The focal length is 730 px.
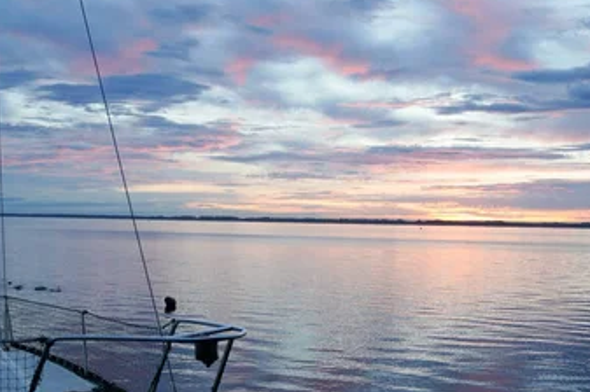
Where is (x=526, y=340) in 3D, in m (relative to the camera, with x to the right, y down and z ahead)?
(9.20, 5.74, 28.00)

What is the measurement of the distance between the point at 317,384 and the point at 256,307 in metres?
17.5

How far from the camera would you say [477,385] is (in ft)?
67.4

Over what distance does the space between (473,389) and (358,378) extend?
3.46 metres

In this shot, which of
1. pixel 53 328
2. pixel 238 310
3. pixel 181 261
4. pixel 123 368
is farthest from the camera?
pixel 181 261

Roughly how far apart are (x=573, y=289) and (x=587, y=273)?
17.4m

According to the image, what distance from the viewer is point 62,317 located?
31.4 metres

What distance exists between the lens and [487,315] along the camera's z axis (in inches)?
1405

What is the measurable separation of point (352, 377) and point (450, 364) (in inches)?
157

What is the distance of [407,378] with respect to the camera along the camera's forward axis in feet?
70.8

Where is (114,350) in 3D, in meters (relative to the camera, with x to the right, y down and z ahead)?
(-6.23, 5.40, 25.44)

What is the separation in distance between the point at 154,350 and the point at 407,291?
25.0 metres

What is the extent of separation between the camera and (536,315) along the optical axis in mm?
35283

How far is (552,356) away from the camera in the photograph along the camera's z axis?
81.5 ft

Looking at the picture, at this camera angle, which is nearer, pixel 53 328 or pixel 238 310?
pixel 53 328

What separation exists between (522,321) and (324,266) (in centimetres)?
3833

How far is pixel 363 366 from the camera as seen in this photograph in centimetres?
2320

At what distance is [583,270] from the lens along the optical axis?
228 feet

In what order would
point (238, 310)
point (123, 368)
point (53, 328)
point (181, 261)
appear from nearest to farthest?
1. point (123, 368)
2. point (53, 328)
3. point (238, 310)
4. point (181, 261)

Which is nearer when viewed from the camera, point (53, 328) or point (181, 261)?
point (53, 328)

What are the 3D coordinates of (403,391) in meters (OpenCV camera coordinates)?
(3.07, 5.52, 20.04)

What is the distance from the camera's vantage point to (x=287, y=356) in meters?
24.8
